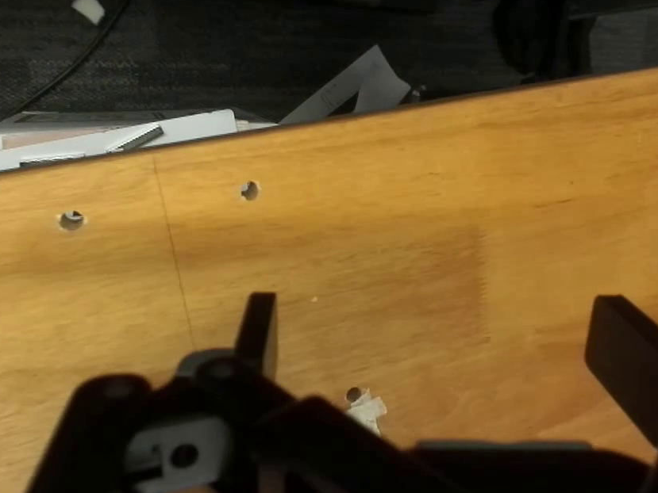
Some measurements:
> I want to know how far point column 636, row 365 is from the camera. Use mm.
138 millimetres
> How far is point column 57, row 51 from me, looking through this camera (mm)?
876 millimetres
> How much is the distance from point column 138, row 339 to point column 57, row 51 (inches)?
29.8 inches
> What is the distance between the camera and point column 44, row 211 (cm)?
25.2 centimetres
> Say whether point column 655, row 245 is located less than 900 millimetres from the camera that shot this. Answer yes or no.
Yes
